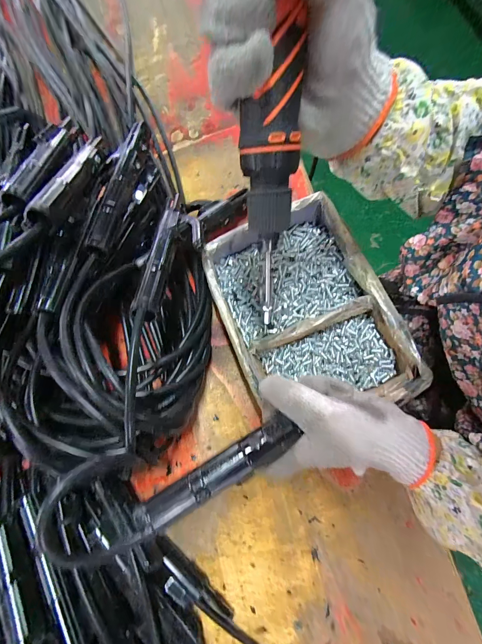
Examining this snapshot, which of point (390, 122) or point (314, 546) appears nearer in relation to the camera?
point (390, 122)

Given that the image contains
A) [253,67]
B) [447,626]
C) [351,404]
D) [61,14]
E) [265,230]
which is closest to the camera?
[253,67]

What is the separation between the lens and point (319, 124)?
0.205m

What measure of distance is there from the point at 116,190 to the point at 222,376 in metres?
0.260

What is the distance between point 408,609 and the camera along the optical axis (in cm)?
28.4

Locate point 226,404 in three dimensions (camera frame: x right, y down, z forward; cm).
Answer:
(-2.0, 10.7, 36.8)

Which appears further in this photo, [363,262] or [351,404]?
[363,262]

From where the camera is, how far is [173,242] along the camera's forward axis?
0.357 meters

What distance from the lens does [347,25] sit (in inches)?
6.65

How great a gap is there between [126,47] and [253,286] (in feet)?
1.712

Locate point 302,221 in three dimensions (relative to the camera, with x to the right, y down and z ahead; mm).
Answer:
(79, -129, 406)

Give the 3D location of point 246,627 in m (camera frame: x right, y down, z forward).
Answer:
(0.006, 0.329, 0.289)

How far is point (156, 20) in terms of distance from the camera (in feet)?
1.826

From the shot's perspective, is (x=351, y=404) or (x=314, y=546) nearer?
(x=351, y=404)

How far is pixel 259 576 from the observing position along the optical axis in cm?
30.4

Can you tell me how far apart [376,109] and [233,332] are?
0.710 ft

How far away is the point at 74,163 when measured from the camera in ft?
1.128

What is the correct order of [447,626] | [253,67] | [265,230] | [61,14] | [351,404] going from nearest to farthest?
1. [253,67]
2. [265,230]
3. [351,404]
4. [447,626]
5. [61,14]

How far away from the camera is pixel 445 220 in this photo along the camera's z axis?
0.304m

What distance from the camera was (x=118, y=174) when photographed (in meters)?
0.375

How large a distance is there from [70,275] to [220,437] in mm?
253

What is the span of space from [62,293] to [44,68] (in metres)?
0.504

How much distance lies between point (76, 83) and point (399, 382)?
2.174ft
